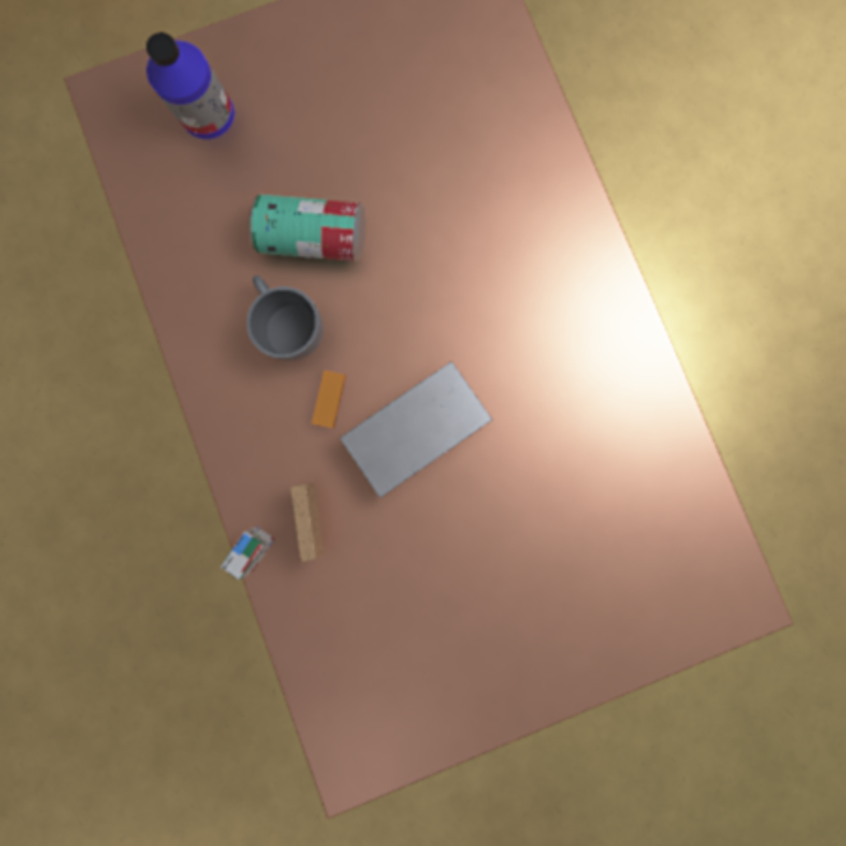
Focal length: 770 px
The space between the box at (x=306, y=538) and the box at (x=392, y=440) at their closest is 56 millimeters.
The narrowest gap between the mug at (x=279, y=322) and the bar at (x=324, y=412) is 23 millimeters.
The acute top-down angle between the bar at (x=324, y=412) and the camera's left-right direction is 78°.
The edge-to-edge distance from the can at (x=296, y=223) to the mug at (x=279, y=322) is 29 millimeters.
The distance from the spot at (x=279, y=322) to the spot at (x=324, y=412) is 118 millimeters.
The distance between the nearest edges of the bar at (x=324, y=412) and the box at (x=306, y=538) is 64 millimeters.
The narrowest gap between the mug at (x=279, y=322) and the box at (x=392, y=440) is 97 millimeters.
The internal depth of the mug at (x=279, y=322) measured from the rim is 60 millimeters.
